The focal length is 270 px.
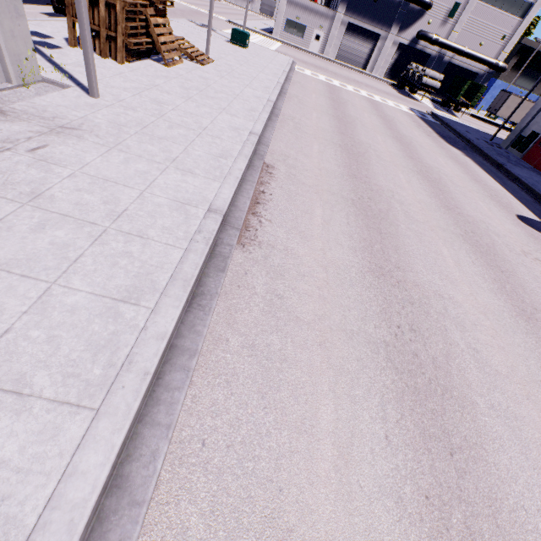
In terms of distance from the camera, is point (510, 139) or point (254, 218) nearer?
point (254, 218)

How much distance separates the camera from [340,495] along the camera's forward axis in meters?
2.89

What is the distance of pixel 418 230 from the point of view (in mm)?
8008

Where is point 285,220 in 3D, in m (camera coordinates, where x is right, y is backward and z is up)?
(0.35, -6.38, 1.19)

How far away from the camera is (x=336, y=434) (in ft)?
10.9

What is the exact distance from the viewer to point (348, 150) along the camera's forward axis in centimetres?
1166

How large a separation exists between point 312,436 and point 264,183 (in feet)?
19.8

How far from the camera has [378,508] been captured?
291 centimetres

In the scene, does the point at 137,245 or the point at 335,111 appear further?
the point at 335,111

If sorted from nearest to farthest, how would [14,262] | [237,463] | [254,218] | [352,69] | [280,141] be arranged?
[237,463] < [14,262] < [254,218] < [280,141] < [352,69]

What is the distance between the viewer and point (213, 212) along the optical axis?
5312 millimetres

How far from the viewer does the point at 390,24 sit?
124ft

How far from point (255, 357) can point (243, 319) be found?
64 cm

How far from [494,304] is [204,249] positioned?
6.71 metres

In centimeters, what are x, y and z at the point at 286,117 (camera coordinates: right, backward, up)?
(77, -1260, 715)

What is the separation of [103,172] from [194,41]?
19.0 m

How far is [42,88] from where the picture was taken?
24.4 feet

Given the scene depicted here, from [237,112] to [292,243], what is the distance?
706 centimetres

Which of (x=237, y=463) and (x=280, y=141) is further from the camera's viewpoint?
(x=280, y=141)

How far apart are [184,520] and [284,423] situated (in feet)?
4.28

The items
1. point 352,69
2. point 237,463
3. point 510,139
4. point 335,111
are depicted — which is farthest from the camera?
point 352,69

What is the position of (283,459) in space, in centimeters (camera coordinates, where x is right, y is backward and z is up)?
(14, -298, -208)

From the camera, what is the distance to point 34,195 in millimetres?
4340
